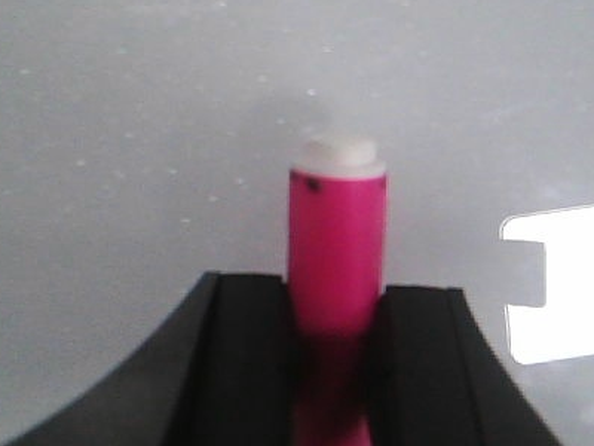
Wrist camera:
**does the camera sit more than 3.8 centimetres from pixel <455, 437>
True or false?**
true

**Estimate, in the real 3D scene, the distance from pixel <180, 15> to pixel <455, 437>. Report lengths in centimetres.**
approximately 7.8 centimetres

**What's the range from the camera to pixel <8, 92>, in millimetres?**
approximately 118 millimetres

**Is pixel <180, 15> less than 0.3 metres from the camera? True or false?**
true

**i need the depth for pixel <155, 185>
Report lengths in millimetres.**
approximately 123 millimetres

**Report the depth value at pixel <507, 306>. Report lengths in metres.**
approximately 0.133 metres

